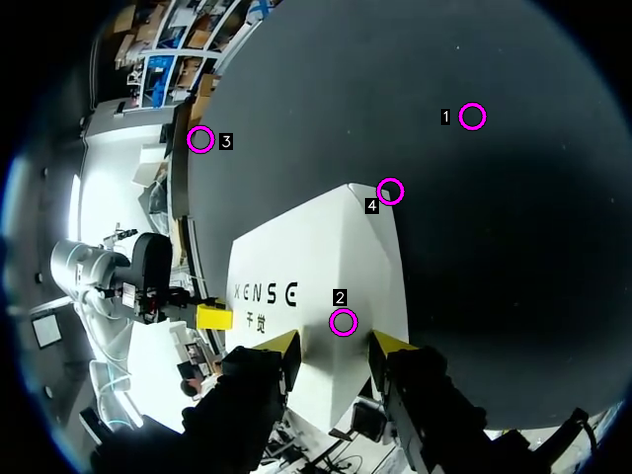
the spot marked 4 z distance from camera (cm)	13
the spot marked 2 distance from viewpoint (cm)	11
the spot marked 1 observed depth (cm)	8
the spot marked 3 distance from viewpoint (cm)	52
